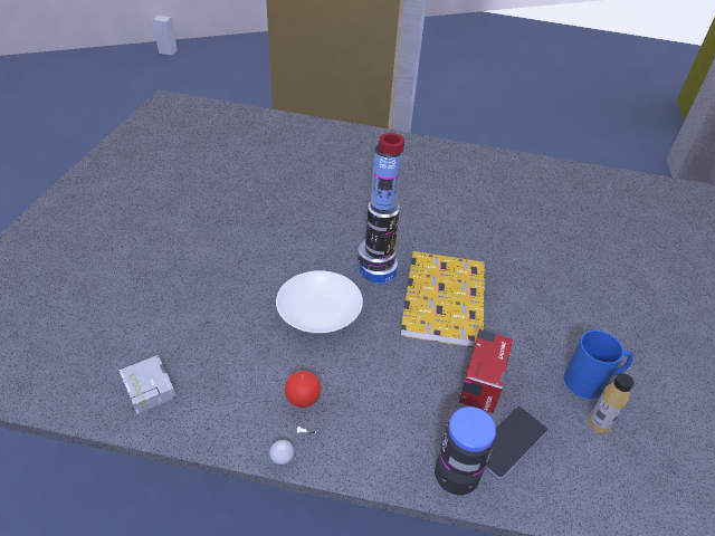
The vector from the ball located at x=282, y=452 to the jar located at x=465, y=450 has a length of 30 centimetres.
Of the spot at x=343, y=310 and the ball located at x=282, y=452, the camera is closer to the ball located at x=282, y=452.
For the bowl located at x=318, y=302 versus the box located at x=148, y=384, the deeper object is the bowl.
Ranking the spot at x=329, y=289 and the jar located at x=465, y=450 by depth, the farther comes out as the spot at x=329, y=289.
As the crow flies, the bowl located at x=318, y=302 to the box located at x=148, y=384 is 37 centimetres.
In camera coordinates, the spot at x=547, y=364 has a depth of 115 centimetres.
